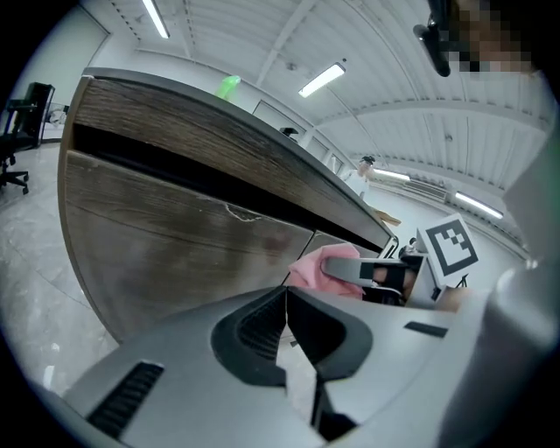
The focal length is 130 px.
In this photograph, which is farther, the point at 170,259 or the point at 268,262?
the point at 268,262

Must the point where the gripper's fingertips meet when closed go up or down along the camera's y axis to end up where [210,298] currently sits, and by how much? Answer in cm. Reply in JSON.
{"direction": "down", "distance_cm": 7.5}

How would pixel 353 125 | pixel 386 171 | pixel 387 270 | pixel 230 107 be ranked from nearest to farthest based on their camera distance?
pixel 230 107
pixel 387 270
pixel 353 125
pixel 386 171

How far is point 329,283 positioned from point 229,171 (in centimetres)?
19.2

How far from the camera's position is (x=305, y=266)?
0.187 meters

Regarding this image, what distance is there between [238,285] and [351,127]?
399.6 cm

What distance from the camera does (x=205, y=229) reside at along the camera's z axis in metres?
0.143

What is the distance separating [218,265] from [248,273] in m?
0.052

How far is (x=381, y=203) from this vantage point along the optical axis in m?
4.208

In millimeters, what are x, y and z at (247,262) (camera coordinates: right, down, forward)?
(-53, 57, 190)

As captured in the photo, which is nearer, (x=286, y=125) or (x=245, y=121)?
(x=245, y=121)

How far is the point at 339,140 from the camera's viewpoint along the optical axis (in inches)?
142.00

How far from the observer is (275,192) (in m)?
0.157

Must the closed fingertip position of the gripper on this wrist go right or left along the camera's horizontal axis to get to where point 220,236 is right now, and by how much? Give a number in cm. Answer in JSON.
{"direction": "left", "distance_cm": 8.4}

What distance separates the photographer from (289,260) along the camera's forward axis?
0.747ft

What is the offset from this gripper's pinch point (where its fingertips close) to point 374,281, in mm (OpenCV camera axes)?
(99, 13, 18)

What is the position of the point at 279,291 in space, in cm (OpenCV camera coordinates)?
(-0.2, 5.4, 9.8)

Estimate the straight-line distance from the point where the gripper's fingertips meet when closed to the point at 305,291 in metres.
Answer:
0.018

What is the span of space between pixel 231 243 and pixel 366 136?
160.04 inches

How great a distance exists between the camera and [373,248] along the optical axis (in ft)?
1.225

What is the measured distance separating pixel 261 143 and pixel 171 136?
0.089m

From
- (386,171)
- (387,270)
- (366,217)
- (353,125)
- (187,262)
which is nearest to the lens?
(387,270)

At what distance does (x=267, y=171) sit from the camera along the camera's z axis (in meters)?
0.143

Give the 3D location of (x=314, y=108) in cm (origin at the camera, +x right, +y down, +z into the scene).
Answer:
(83.5, -299.9, 274.8)

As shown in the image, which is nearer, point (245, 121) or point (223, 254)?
point (245, 121)

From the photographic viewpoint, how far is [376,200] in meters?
4.376

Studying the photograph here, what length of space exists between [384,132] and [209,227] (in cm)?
374.6
